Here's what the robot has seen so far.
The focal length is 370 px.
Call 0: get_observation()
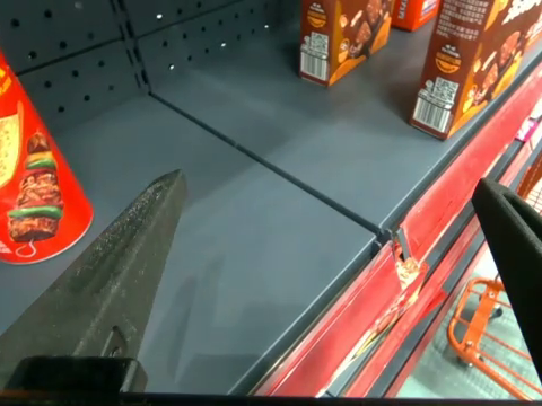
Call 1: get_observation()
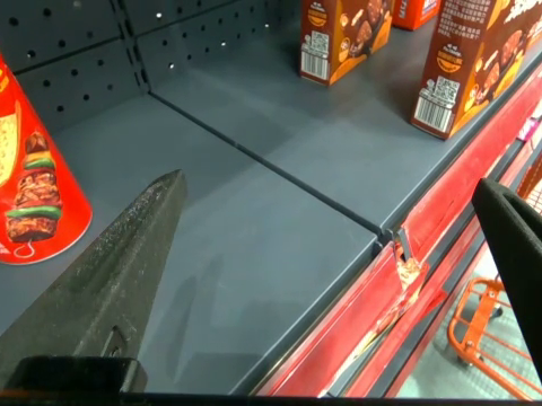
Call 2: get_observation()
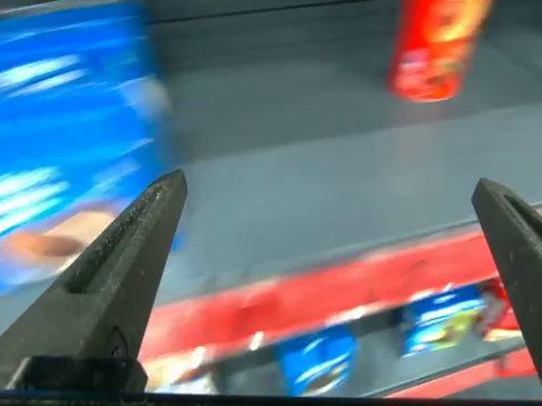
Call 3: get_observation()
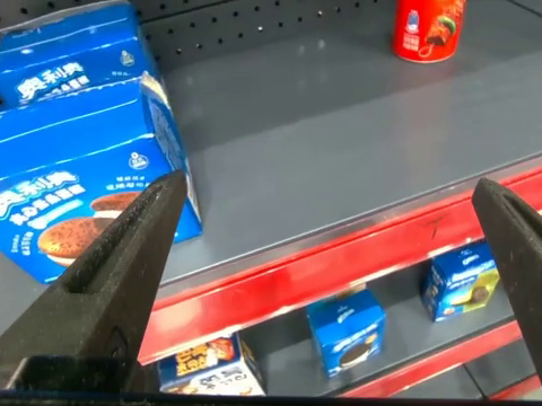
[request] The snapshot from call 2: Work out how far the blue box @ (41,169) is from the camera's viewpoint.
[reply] ~19.4 centimetres
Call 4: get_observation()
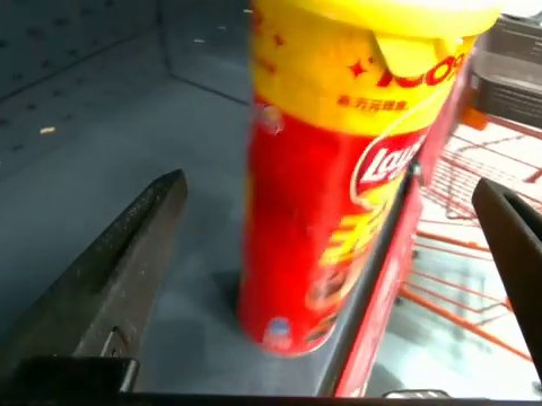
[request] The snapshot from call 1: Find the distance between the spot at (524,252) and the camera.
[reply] ~9.1 centimetres
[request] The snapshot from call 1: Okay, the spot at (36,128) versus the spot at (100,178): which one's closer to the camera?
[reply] the spot at (36,128)
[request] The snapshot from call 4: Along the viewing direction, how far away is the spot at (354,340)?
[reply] ~24.0 centimetres
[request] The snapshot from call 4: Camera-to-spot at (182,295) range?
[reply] ~24.7 centimetres
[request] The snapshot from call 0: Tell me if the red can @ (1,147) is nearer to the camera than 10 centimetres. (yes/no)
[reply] no
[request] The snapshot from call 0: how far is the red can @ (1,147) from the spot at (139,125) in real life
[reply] ~15.6 centimetres
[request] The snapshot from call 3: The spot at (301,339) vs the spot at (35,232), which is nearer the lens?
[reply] the spot at (35,232)
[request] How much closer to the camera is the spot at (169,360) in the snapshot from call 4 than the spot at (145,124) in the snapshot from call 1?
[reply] 13.2 centimetres
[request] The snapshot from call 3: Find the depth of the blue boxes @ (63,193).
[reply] ~21.3 centimetres
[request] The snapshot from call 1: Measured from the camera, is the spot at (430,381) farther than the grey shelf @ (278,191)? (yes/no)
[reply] yes
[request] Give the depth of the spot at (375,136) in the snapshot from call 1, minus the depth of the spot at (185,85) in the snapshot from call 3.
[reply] -6.4 centimetres
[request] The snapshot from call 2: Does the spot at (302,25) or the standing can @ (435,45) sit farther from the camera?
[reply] the spot at (302,25)
